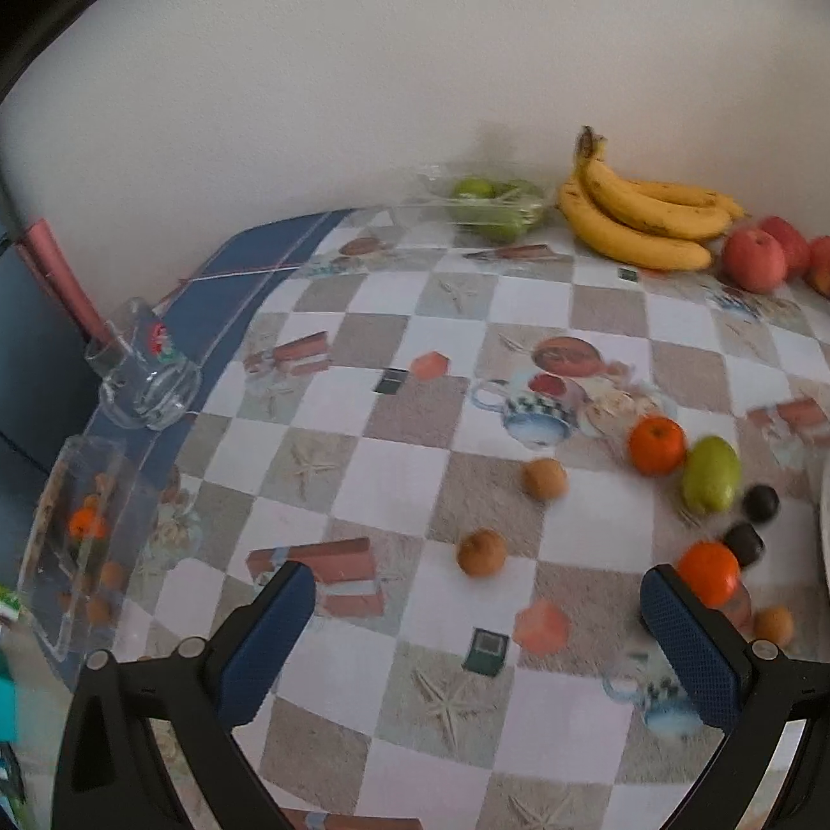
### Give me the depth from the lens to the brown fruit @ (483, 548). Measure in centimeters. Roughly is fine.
20 cm.

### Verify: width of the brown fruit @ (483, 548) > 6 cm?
No.

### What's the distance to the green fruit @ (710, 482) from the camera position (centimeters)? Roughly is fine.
19 cm.

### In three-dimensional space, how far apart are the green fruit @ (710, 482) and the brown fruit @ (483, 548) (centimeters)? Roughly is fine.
13 cm.

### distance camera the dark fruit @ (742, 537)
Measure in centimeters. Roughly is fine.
18 cm.

